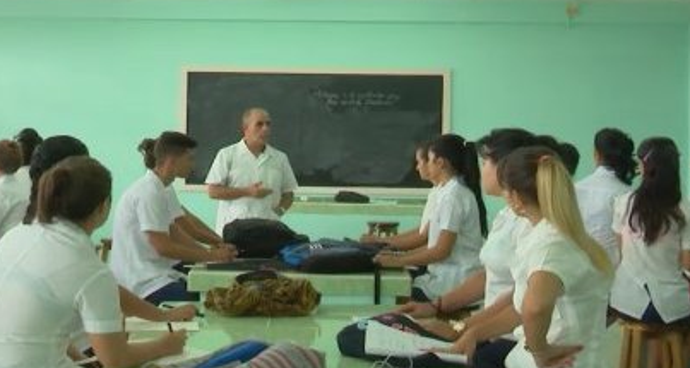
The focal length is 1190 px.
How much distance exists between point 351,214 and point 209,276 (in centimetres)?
567

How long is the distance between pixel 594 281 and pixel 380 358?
606mm

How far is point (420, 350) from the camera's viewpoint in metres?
3.14

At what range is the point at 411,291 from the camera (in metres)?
5.10

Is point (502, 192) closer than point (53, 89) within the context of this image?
Yes

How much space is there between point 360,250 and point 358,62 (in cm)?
727

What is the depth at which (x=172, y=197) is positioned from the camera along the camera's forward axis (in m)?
5.55

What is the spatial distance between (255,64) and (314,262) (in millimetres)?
7328

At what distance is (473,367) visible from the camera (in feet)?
12.4

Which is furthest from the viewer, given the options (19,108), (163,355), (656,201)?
(19,108)

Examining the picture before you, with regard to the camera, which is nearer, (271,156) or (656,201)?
(656,201)

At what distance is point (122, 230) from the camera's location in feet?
17.9

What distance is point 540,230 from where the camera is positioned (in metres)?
3.25

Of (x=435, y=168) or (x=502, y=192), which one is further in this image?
(x=435, y=168)

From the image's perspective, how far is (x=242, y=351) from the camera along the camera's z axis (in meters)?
2.86

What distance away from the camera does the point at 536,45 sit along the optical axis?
39.9 ft

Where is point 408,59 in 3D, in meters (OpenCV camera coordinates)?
(0.63, -1.25, 12.04)

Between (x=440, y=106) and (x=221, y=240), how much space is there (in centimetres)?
650

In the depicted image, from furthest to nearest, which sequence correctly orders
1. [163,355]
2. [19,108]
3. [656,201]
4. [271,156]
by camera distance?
[19,108], [271,156], [656,201], [163,355]

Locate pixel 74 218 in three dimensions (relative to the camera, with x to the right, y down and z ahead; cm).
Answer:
(-75, 10, 327)

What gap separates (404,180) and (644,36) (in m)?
2.82

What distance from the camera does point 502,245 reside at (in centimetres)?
408

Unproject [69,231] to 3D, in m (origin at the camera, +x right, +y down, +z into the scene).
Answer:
(-0.76, 0.13, 3.25)
